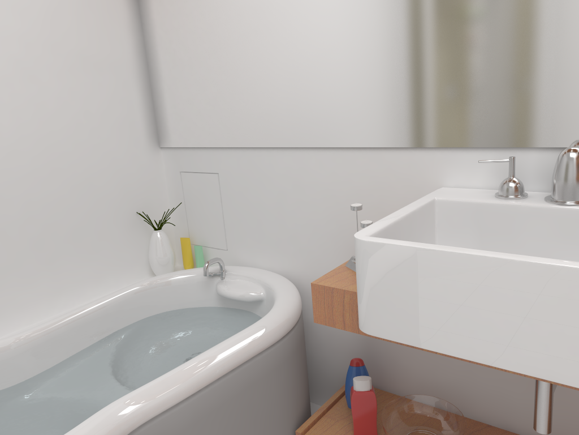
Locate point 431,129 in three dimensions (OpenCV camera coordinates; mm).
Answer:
(413, -254, 1456)

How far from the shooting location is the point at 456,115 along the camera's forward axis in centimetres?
140

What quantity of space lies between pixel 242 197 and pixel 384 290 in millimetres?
1053

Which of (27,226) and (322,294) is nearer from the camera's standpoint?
(322,294)

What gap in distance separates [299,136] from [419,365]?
0.88 m

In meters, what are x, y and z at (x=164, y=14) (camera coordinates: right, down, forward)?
(-0.50, -0.81, 2.00)

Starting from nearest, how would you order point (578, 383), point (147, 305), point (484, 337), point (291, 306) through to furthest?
point (578, 383)
point (484, 337)
point (291, 306)
point (147, 305)

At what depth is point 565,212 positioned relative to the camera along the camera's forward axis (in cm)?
118

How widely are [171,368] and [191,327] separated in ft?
0.93

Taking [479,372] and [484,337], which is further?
[479,372]

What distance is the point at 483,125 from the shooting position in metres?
1.36

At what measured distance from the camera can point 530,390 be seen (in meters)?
1.48

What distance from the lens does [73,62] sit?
1881 mm

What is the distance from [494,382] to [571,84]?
0.89 metres

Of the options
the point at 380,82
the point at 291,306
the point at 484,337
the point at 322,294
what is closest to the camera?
the point at 484,337

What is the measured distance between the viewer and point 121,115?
2.06 m

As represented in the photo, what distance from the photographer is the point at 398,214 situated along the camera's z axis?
122 cm

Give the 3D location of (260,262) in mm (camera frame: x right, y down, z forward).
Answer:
(-118, 182, 2031)

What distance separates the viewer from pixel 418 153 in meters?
1.51

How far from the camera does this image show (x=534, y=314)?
871 millimetres

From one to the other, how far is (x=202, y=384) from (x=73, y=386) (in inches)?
19.3

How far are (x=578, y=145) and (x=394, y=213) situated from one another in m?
0.49
